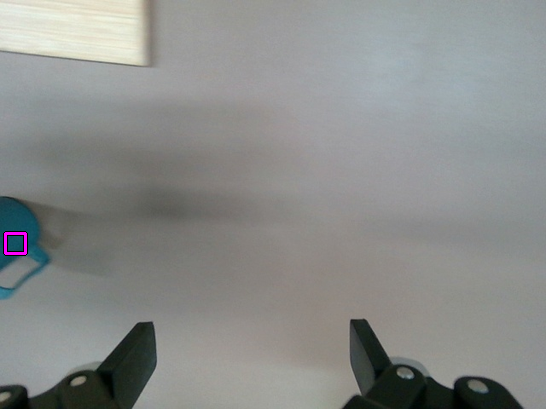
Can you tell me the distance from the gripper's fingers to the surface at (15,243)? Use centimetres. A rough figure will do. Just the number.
33
